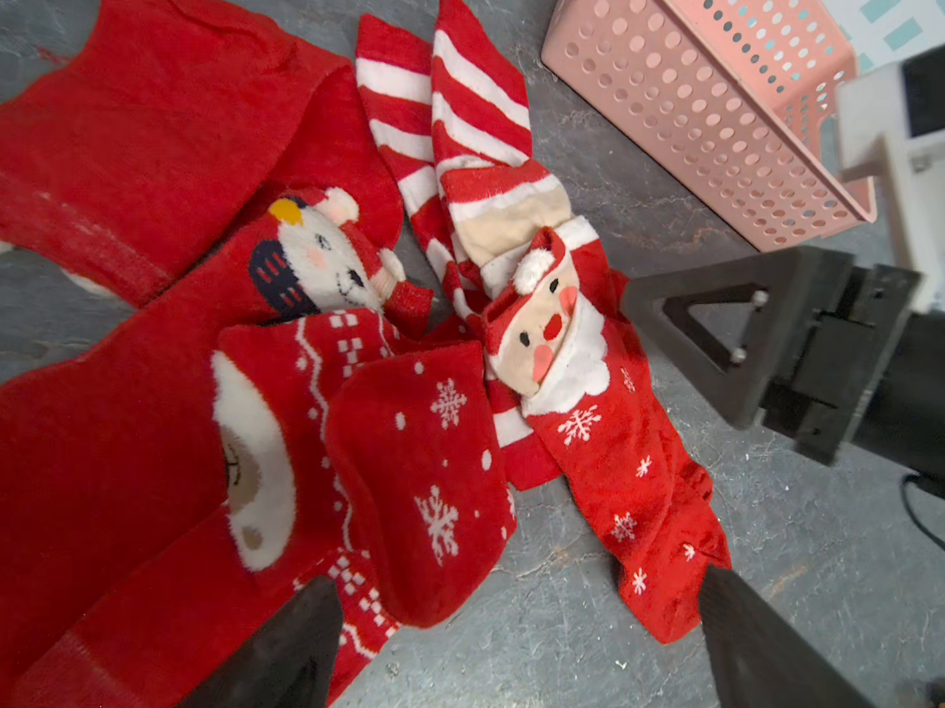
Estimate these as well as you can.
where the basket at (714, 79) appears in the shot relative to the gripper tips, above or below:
Above
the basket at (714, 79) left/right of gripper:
Right
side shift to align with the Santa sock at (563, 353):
23 mm right
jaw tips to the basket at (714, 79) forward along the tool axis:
255 mm
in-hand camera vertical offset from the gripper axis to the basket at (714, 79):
119 mm up
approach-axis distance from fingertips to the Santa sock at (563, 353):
128 mm
